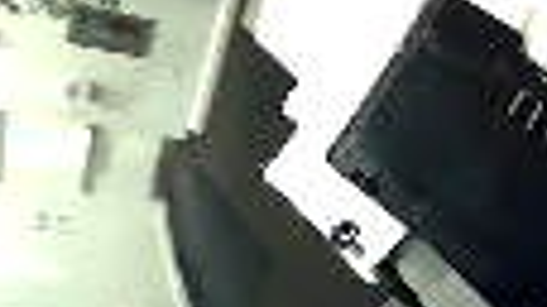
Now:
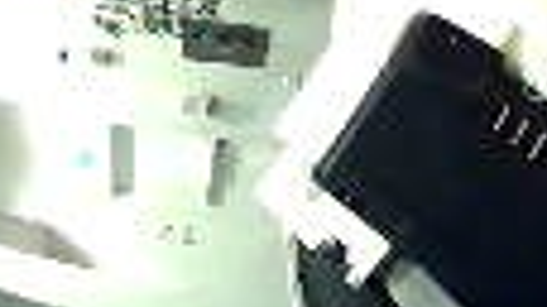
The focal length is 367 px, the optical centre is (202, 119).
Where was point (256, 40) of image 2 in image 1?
[141, 30]
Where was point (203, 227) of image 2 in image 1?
[78, 217]
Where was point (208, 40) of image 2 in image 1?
[94, 26]
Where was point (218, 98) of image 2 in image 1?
[100, 85]
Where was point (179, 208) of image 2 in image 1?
[52, 197]
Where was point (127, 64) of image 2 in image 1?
[8, 45]
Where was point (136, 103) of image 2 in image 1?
[16, 86]
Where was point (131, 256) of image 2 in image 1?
[4, 248]
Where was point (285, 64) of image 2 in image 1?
[169, 55]
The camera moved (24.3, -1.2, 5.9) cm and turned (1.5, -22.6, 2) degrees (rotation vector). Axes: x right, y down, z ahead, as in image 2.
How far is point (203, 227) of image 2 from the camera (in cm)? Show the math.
In image 1: (78, 217)
Lens distortion: too large to triangulate
Depth ≈ 391.3 cm
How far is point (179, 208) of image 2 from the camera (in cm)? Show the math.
In image 1: (52, 197)
Lens distortion: too large to triangulate
Depth ≈ 388.3 cm
